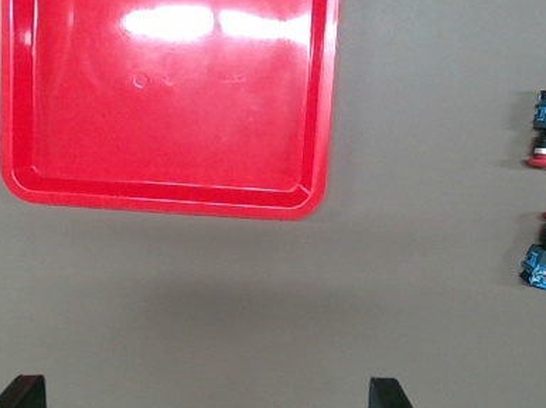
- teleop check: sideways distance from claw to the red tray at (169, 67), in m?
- left by 0.068 metres
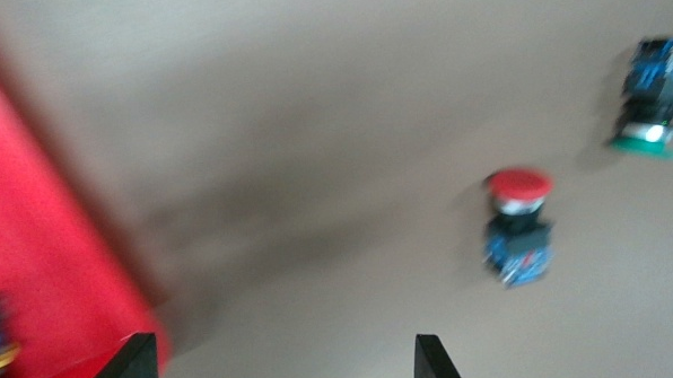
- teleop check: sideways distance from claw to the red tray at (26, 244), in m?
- left by 0.163 metres
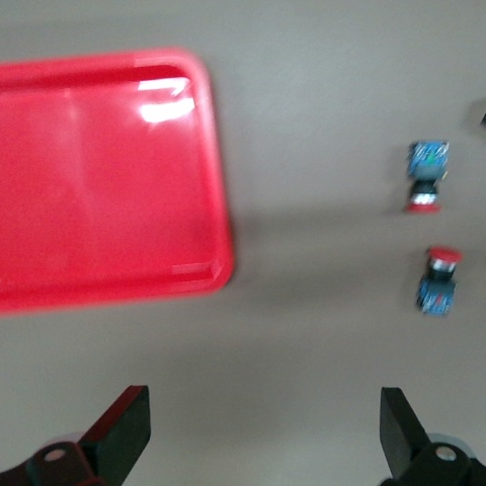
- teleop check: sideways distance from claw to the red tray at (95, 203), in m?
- left by 0.219 metres
